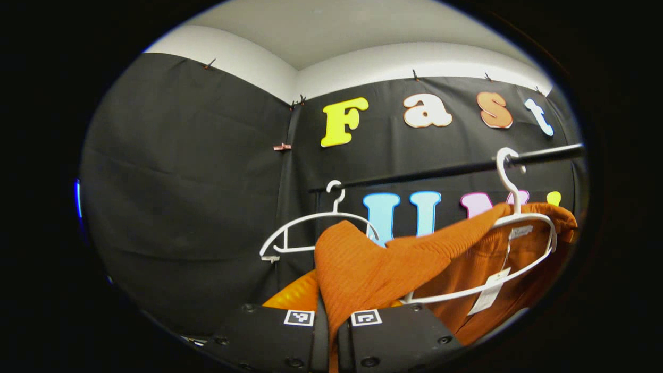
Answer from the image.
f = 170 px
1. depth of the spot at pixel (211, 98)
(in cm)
approximately 60.5 cm
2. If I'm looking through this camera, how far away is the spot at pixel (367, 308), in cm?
approximately 7.3 cm
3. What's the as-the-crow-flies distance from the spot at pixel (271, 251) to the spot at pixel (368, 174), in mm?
approximately 660 mm
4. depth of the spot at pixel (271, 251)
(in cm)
approximately 79.7 cm
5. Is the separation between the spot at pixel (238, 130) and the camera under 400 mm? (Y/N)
N
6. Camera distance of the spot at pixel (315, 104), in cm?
approximately 114.1 cm
